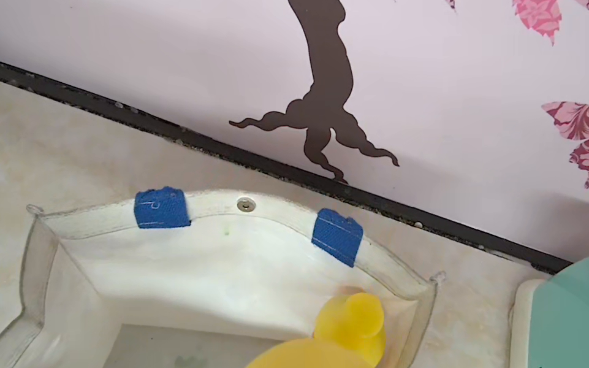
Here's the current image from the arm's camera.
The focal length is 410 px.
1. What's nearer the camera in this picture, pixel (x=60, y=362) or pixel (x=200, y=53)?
Pixel (x=60, y=362).
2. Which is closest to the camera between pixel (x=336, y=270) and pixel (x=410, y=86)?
Pixel (x=336, y=270).
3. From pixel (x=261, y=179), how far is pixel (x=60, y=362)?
0.341m.
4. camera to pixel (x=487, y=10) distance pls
0.387m.
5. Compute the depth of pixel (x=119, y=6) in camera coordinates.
0.526m.
